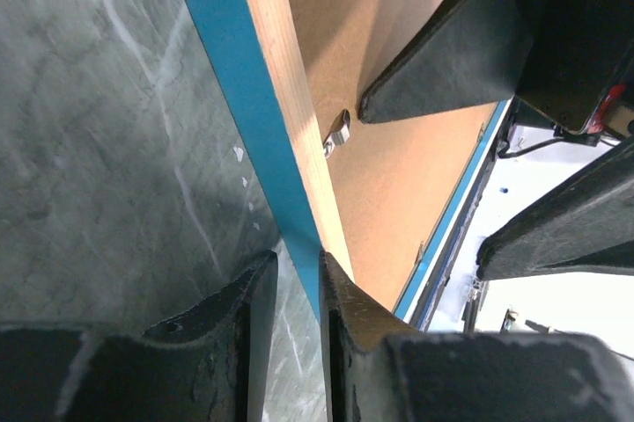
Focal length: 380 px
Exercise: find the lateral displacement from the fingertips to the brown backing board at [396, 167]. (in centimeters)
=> 5.4 to the right
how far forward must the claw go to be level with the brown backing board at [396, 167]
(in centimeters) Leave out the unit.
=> 7.9
